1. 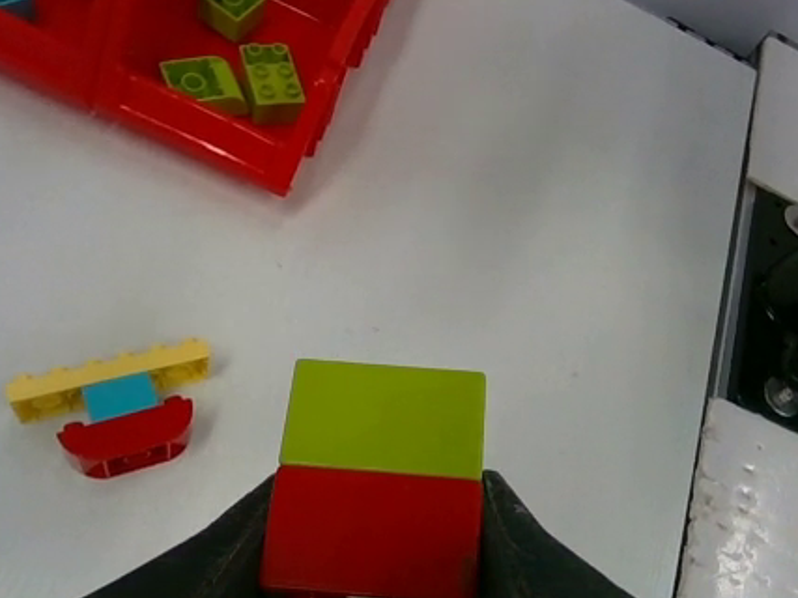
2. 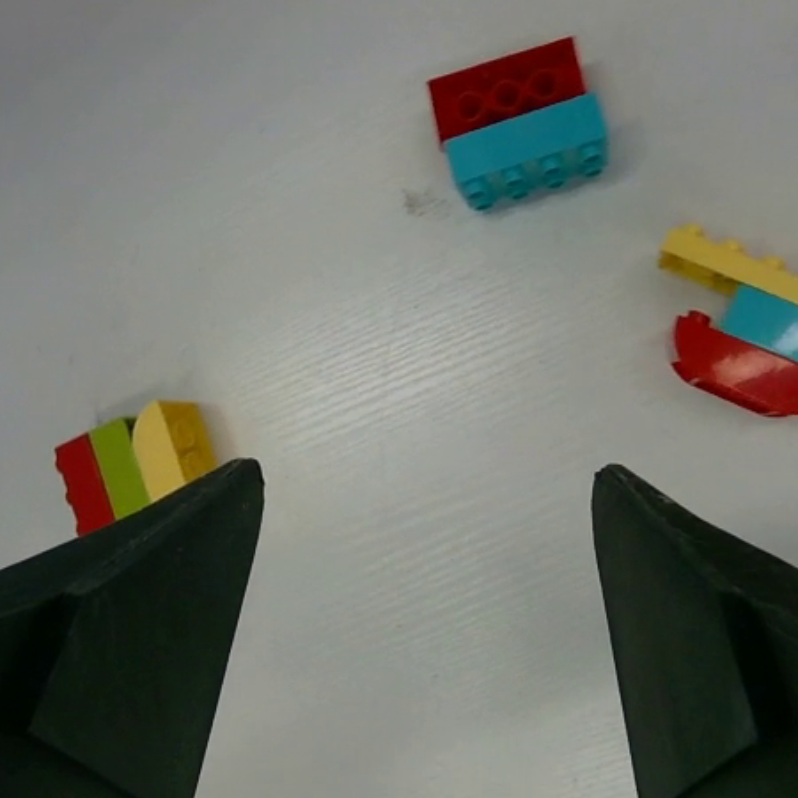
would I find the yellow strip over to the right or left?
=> Right.
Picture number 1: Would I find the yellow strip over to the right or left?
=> Left.
